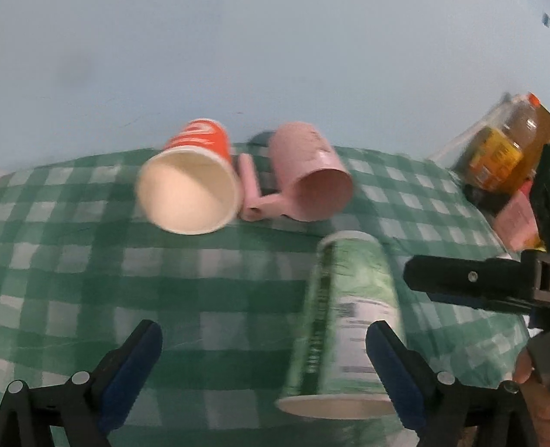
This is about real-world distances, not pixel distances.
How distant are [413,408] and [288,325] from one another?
0.153 meters

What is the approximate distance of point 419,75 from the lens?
310 millimetres

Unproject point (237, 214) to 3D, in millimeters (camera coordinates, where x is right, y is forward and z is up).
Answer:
(-38, 269, 9)

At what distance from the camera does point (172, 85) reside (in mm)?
259

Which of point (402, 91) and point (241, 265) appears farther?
point (402, 91)

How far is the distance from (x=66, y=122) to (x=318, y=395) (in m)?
0.375

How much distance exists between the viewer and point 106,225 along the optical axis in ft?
0.738

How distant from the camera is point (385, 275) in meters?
0.179

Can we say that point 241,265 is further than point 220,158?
Yes

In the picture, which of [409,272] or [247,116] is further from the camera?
[247,116]

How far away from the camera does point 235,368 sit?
17.4cm

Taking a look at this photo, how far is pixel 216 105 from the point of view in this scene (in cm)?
29.8

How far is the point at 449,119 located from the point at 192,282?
495 millimetres

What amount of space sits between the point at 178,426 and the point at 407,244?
0.309 metres

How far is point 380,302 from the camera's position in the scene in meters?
0.154

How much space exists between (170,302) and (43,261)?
14.1 cm

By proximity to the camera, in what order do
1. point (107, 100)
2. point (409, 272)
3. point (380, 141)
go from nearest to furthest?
point (409, 272) < point (107, 100) < point (380, 141)

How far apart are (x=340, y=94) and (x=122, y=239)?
0.317 m

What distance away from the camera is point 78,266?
0.189m

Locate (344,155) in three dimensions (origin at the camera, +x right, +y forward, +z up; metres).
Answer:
(0.107, 0.394, 0.106)

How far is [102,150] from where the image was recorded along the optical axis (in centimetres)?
28.7

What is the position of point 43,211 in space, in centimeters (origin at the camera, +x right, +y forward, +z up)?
(-25.8, 21.3, 2.1)

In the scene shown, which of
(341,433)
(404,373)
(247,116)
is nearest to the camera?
(404,373)
